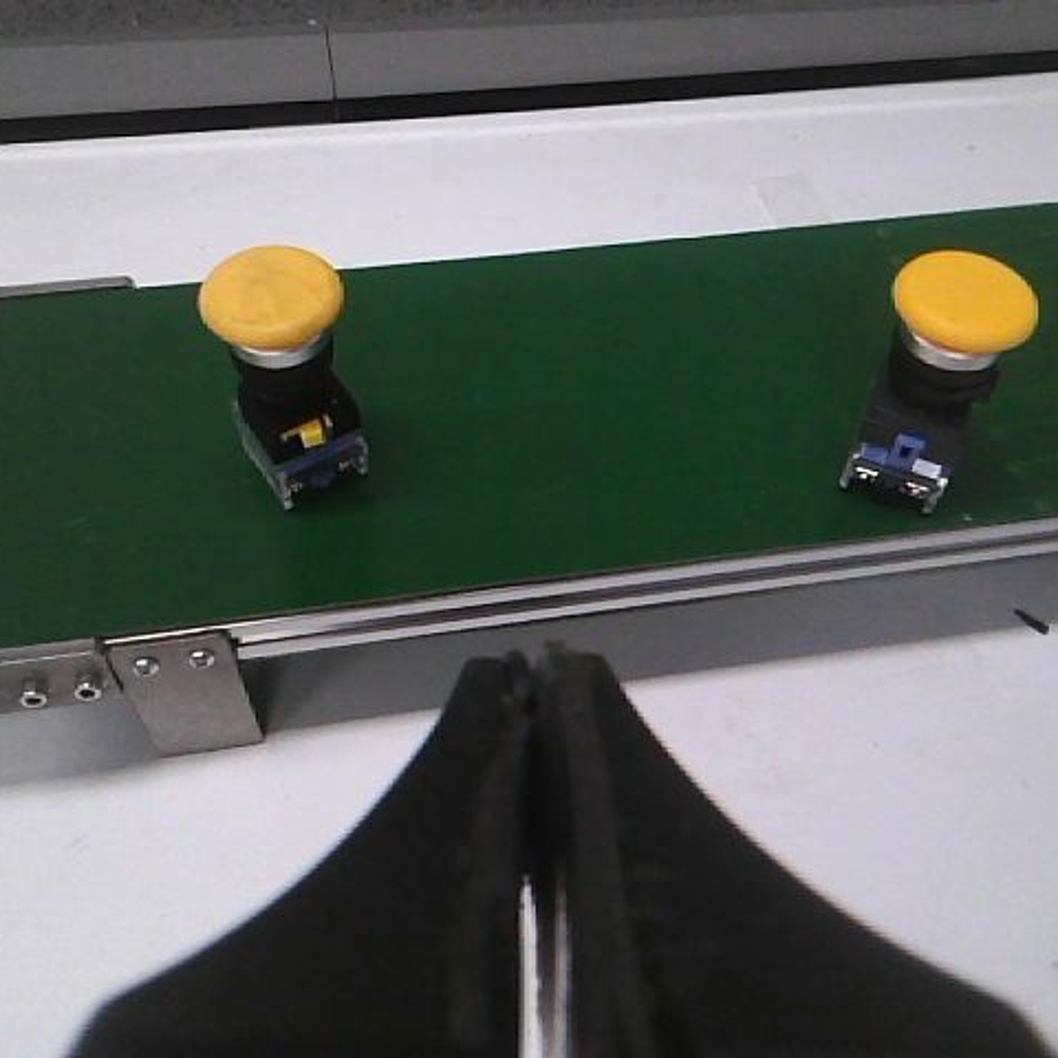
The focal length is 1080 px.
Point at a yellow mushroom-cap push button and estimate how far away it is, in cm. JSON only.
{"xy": [274, 298], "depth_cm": 28.9}
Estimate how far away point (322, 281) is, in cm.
29.4
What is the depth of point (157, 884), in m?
0.333
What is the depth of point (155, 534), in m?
0.329
